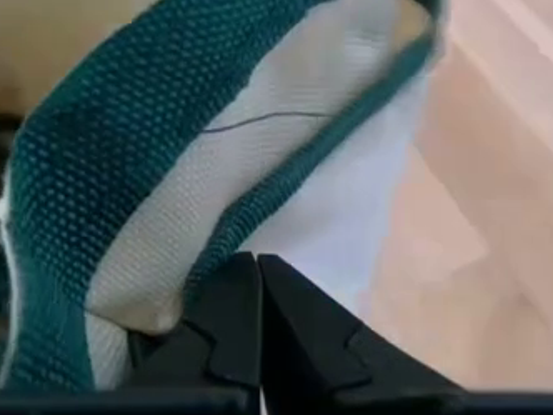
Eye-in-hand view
Query: is the spot at (105,92) nearer to camera compared to the spot at (418,232)
[A] No
[B] Yes
Result: B
Query: is the spot at (465,302) nearer to camera compared to the spot at (160,192)
[A] Yes
[B] No
Result: B
Query: is the spot at (425,354) nearer to camera compared to the spot at (357,382)
[A] Yes
[B] No
Result: B
Query: If I'm looking through this camera, how far away is the spot at (79,259)?
[A] 5 cm
[B] 16 cm
[C] 9 cm
[D] 30 cm
Result: C
Query: Say how far the spot at (465,302) is from the spot at (79,259).
[A] 15 cm
[B] 7 cm
Result: A
Query: Based on this photo, what's the distance between the spot at (160,192) and the spot at (357,382)?
[A] 5 cm
[B] 3 cm
Result: A
